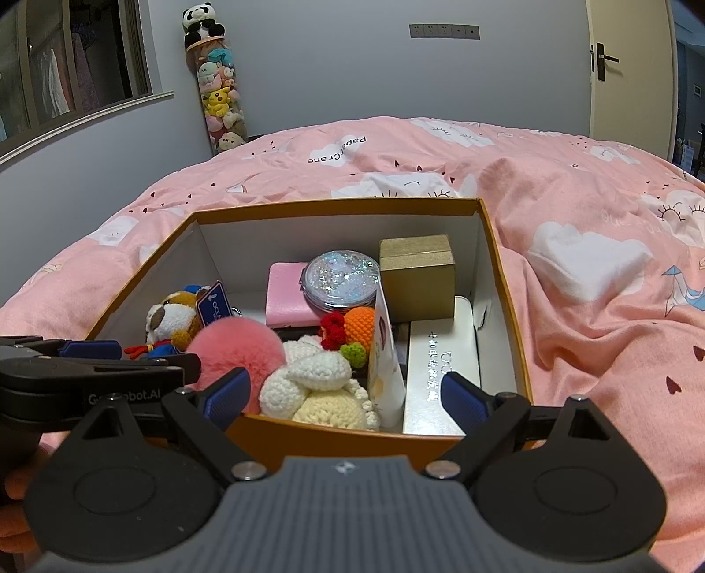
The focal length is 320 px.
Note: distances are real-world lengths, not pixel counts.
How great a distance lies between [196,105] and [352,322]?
230.0 cm

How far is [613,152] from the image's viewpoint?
0.726 meters

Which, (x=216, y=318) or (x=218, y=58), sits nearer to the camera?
(x=216, y=318)

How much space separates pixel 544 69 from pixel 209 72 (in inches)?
83.65

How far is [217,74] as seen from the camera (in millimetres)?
1679

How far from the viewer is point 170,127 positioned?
1636 millimetres

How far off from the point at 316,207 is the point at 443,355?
0.175 m

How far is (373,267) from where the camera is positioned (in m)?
0.293

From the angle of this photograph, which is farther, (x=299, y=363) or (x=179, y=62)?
(x=179, y=62)

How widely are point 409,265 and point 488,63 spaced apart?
6.665 ft

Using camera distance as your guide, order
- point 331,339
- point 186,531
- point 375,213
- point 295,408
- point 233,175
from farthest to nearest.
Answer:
point 233,175
point 375,213
point 331,339
point 295,408
point 186,531

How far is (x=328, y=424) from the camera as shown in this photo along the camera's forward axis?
0.624 ft

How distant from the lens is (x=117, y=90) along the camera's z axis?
138.0cm

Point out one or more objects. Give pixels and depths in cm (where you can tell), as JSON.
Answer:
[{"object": "cream crocheted bunny", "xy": [317, 383], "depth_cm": 19.9}, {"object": "pink wallet", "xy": [284, 291], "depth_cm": 29.4}, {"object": "round glitter compact mirror", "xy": [341, 277]}, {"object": "small gold box", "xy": [416, 275], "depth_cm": 25.4}]

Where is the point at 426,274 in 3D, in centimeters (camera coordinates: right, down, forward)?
(6.3, -1.8, 25.4)

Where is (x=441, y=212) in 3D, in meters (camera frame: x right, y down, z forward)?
(0.086, -0.076, 0.282)

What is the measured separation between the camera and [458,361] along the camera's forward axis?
248 millimetres

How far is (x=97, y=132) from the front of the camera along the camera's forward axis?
3.729ft
